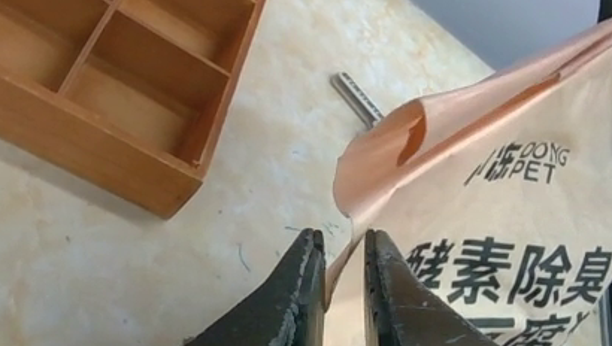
1. Out of pixel column 73, row 303 and pixel column 8, row 38, which is closer in?
pixel column 73, row 303
2. what is distance of pixel column 569, row 18 to the camera
30.5 inches
3. Tell me the distance from the viewpoint to pixel column 54, row 345.
12.8 inches
4. Is pixel column 103, row 39 further back in the scene than pixel column 290, row 279? Yes or no?
yes
5. what's the real distance pixel column 54, row 345 to pixel column 290, row 279
10.0 inches
6. How far from the camera would you say pixel column 260, row 3 is?
18.9 inches
7. Can you estimate how far pixel column 260, row 3 is from pixel column 8, row 38?
6.8 inches
